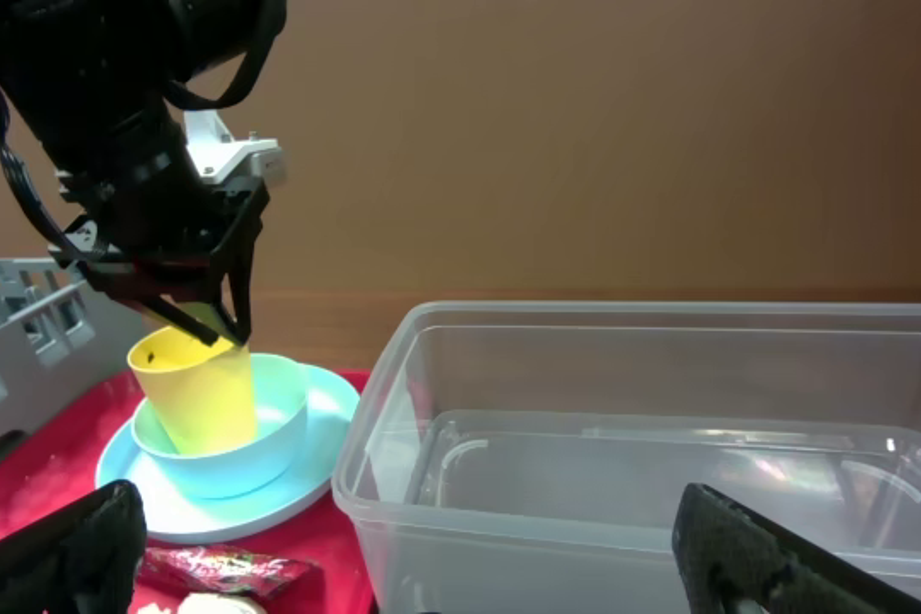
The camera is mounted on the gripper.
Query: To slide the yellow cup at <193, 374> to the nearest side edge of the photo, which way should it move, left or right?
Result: left
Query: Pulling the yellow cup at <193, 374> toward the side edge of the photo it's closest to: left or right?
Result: left
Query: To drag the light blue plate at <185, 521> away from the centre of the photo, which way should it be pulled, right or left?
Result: left
